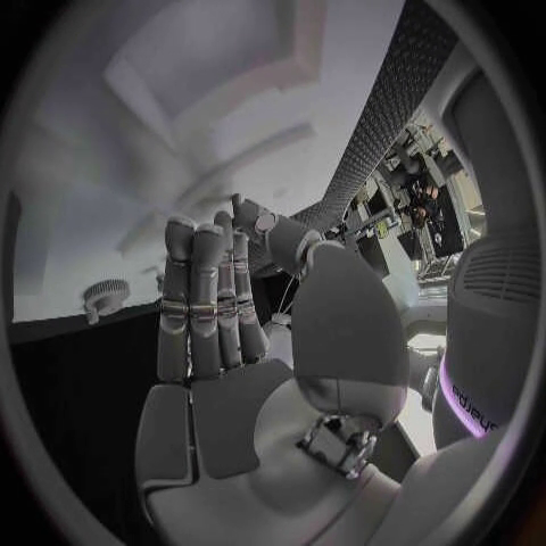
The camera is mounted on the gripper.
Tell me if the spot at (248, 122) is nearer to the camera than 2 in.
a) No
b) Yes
a
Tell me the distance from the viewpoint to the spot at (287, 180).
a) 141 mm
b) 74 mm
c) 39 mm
a
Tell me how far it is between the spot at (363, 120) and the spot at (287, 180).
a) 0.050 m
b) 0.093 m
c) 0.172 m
b
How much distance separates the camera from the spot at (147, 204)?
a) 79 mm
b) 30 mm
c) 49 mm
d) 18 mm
a
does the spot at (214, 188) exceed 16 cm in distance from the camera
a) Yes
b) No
b
